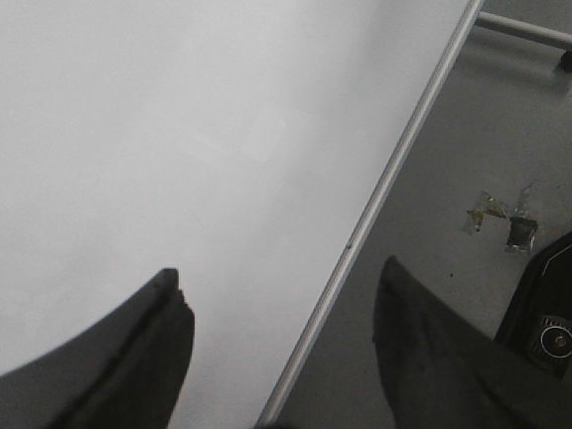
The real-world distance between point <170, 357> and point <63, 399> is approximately 1.5 inches.
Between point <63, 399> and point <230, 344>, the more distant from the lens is point <230, 344>.
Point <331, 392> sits 42.6 inches from the camera.
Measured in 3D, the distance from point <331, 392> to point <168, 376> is 41.2 inches.
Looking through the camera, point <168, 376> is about 4.1 inches away.
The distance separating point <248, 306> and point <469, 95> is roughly 37.6 inches.
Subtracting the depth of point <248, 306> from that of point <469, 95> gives 30.1 inches.
